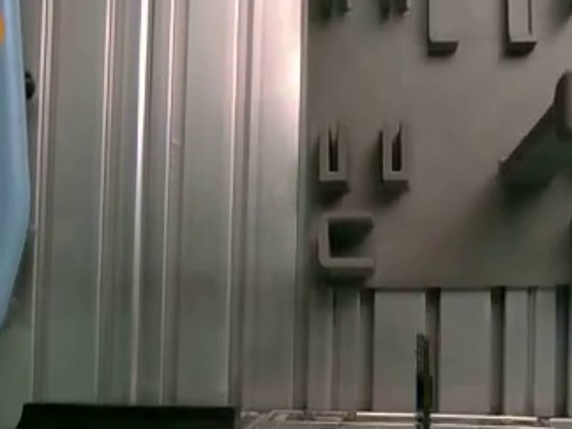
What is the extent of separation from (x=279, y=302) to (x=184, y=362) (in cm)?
6.8

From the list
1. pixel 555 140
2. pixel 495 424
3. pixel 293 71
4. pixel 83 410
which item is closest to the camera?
pixel 83 410

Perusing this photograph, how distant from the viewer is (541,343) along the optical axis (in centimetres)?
40.3

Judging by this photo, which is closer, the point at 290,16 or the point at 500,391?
the point at 500,391

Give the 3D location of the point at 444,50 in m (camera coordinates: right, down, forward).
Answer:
(0.096, -0.098, 0.428)

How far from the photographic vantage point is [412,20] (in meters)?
0.44

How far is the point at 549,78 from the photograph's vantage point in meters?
0.42

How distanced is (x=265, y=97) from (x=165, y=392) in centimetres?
18.9

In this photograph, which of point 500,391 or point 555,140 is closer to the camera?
point 555,140

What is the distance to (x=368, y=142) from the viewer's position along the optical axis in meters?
0.43

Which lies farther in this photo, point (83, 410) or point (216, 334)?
point (216, 334)

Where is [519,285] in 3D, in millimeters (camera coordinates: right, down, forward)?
(140, 42, 405)

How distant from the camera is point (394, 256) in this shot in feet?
1.37

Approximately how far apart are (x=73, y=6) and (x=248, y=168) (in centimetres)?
14.8

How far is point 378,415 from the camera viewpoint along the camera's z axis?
15.55 inches

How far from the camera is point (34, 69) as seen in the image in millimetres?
466

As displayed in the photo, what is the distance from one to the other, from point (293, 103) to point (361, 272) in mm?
117

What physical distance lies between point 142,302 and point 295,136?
0.451 ft

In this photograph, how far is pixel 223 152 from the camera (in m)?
0.45

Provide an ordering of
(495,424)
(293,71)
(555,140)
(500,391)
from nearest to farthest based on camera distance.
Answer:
(555,140)
(495,424)
(500,391)
(293,71)

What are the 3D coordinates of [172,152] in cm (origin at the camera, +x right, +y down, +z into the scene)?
(-6.8, -3.6, 45.1)

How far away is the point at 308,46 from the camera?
444 mm

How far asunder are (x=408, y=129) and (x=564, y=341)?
6.23 inches
